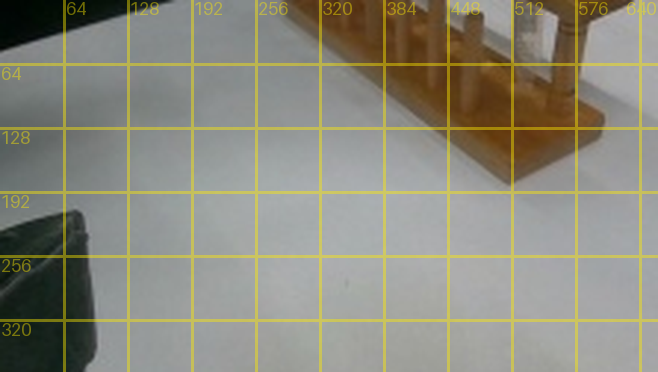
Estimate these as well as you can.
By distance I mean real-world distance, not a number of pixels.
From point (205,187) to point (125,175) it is 48 millimetres.
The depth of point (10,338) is 69 millimetres.
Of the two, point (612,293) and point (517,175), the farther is point (517,175).
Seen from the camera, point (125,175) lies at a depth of 352 millimetres.
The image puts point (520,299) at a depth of 266 millimetres.
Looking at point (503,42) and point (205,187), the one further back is point (503,42).
